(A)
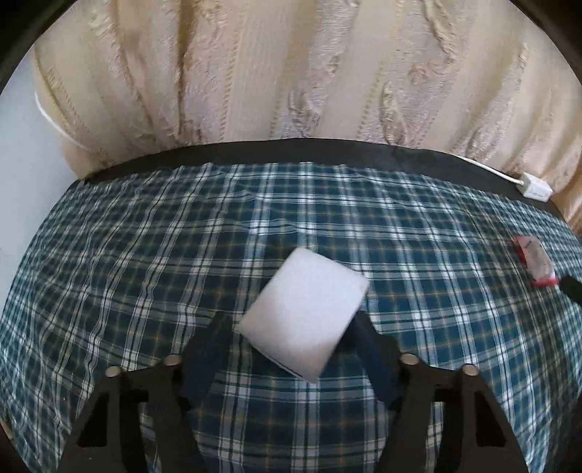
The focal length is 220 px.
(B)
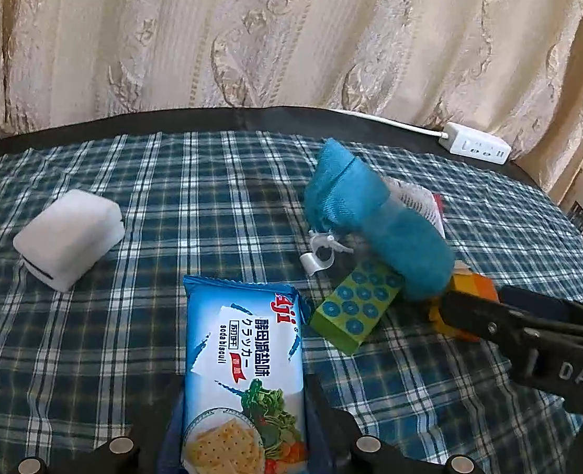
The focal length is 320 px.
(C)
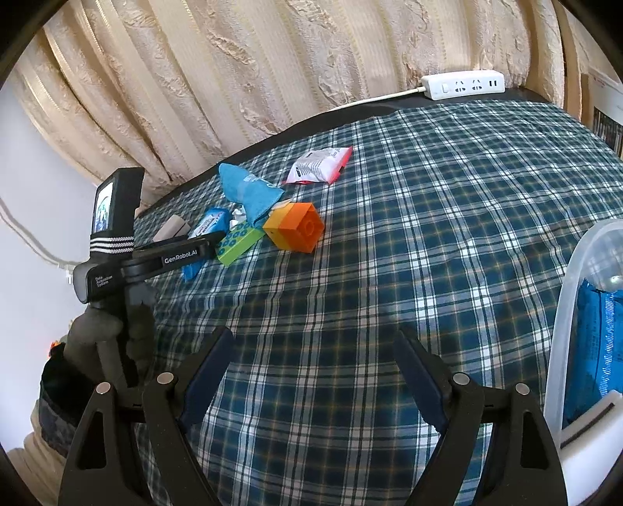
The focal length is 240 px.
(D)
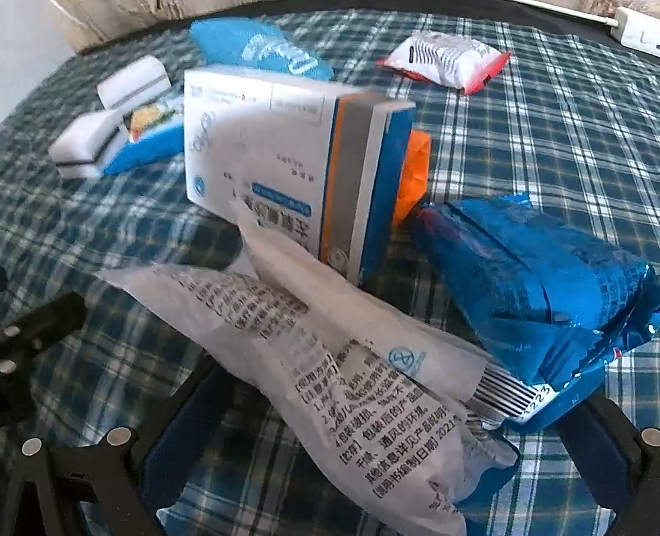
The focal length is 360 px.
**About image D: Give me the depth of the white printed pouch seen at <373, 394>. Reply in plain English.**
Roughly 7.8 cm.

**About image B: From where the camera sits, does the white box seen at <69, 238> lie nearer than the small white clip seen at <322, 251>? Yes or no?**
yes

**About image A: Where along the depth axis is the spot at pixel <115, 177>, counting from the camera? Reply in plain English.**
Roughly 23.5 cm.

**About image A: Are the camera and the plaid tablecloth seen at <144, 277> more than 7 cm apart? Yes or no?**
yes

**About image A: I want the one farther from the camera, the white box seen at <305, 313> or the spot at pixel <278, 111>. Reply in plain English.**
the spot at pixel <278, 111>

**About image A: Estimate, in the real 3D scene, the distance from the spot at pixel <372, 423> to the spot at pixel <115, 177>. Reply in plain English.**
Roughly 39.0 cm.

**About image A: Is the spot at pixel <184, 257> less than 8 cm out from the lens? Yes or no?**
no

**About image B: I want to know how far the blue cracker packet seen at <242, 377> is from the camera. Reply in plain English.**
Its depth is about 10.3 cm.

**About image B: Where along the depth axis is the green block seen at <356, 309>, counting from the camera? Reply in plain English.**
Roughly 16.6 cm from the viewpoint.

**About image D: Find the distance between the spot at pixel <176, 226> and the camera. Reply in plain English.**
Approximately 16.7 cm.

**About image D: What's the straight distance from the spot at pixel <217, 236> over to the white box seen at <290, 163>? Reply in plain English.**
Around 5.8 cm.

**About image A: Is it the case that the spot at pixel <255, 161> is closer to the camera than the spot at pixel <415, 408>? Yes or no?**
no

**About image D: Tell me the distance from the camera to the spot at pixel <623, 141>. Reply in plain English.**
The camera is 16.2 cm from the spot at pixel <623, 141>.

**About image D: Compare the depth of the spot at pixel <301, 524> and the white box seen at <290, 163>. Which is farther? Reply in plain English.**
The white box seen at <290, 163> is the more distant one.

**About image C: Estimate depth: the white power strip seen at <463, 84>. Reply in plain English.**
About 27.4 cm.

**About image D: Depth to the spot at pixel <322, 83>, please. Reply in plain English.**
It's roughly 11.1 cm from the lens.

